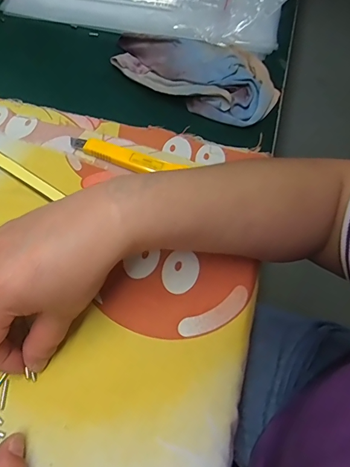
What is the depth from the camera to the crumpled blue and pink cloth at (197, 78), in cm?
41.0
